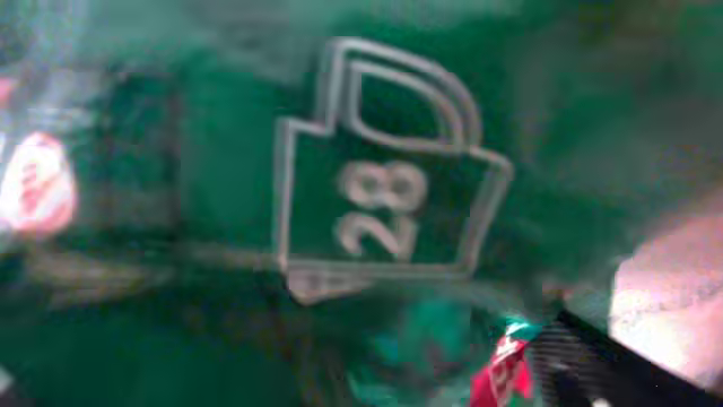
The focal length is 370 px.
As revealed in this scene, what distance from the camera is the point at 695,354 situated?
0.087 m

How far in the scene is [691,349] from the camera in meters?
0.087
